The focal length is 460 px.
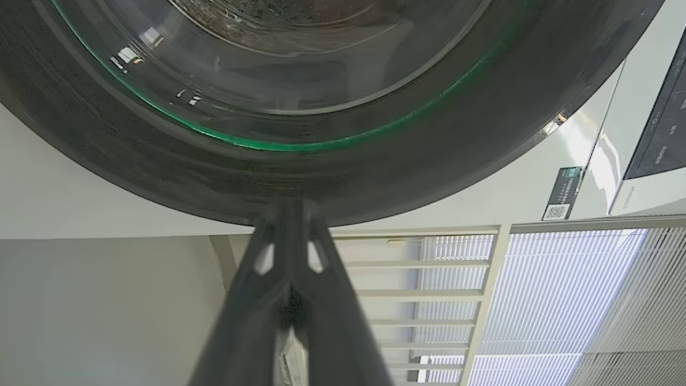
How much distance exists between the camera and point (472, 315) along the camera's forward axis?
200.6 cm

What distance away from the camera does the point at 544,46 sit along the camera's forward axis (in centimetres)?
30.5

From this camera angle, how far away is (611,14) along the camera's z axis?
284 mm

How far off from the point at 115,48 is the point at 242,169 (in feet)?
0.442

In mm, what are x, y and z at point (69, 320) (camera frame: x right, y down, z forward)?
(-479, 227, 775)

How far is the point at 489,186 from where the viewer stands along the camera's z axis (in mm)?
427

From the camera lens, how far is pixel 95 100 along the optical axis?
0.316 meters

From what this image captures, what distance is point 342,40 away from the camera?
0.351 metres

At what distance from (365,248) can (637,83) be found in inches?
57.01

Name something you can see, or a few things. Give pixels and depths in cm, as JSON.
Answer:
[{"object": "door", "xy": [290, 167], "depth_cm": 36.6}]

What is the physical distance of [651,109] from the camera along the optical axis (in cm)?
38.3

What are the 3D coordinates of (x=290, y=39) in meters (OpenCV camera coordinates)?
(-0.042, -0.123, 0.353)

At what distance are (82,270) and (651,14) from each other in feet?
2.938

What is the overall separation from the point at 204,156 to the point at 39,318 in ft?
1.811

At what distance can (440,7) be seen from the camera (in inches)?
12.92
